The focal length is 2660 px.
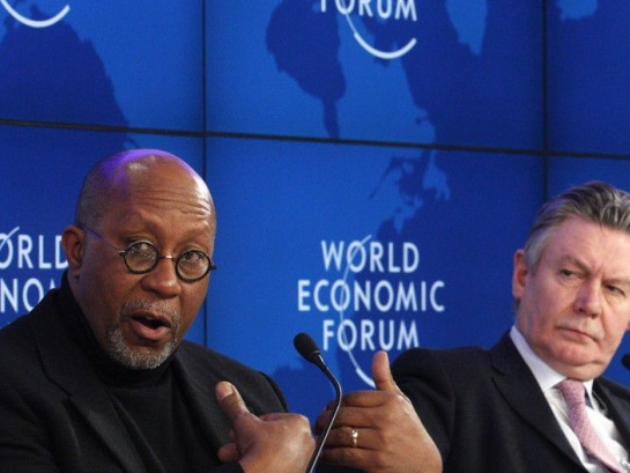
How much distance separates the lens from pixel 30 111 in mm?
7259

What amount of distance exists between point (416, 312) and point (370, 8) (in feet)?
3.20

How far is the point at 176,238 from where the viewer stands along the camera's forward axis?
4.56 m

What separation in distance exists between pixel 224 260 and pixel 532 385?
1.78 metres

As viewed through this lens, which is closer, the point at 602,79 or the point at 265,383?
the point at 265,383

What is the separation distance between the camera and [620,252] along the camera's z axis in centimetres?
637

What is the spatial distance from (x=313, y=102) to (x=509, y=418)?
2308 mm

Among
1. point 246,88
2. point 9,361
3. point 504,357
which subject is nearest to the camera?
point 9,361

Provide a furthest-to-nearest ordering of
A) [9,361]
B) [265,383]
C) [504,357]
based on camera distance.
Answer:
[504,357] > [265,383] > [9,361]

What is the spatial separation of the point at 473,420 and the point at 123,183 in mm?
1582

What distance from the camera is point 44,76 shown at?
730cm

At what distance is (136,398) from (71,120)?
9.11ft

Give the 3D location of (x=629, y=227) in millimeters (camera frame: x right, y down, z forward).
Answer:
(758, -22, 6404)

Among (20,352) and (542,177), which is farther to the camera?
(542,177)

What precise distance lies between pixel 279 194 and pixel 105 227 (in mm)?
3471

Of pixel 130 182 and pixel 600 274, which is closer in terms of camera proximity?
pixel 130 182

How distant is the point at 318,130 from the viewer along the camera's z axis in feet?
26.8

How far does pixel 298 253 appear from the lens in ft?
26.4

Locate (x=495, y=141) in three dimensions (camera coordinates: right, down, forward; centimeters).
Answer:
(60, -31, 881)

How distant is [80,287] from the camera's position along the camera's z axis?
4.64 metres

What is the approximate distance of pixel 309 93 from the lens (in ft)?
26.6

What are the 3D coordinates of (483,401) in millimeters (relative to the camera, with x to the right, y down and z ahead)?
(382, 374, 6027)

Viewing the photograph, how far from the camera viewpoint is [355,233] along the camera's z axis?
825 centimetres
